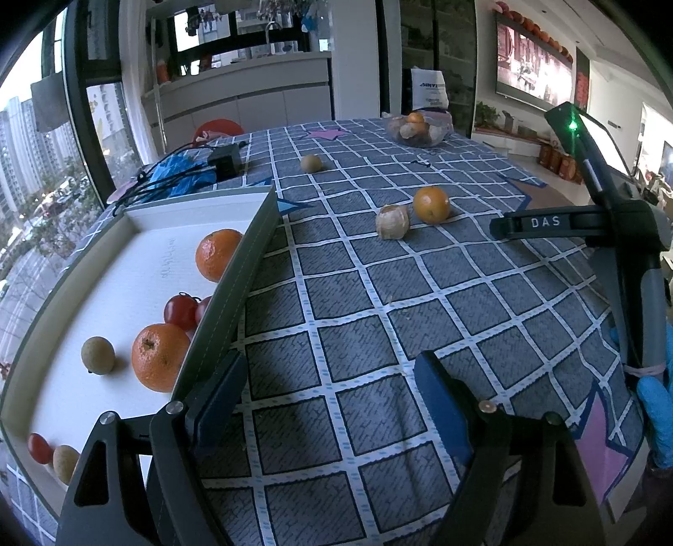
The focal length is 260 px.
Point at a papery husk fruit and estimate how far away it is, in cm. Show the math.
Location: (392, 222)
Endpoints: (392, 204), (392, 240)
Size in pixels = 240 - 204 = 36 px
Physical size ≈ 2.8 cm
Distance from the camera = focal length · physical size / size in pixels = 260 · 2.8 / 36 = 20.2 cm
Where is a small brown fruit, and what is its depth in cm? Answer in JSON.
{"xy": [311, 163], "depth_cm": 30.2}
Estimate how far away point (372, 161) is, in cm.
33.1
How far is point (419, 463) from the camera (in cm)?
9.1
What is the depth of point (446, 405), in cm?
7.6
